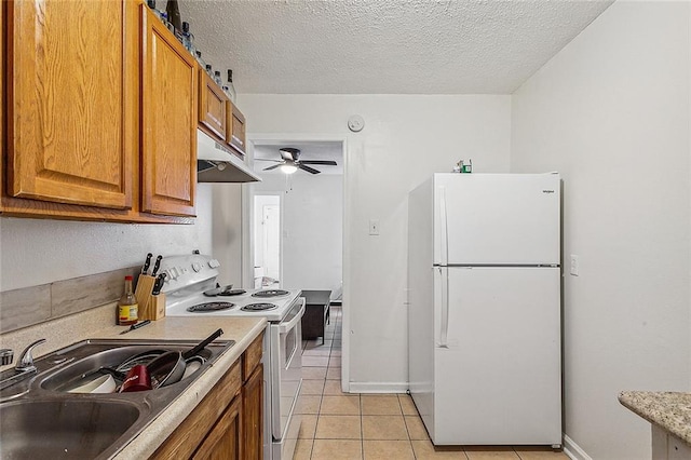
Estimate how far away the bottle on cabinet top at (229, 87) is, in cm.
270.3
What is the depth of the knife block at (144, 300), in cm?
171.5
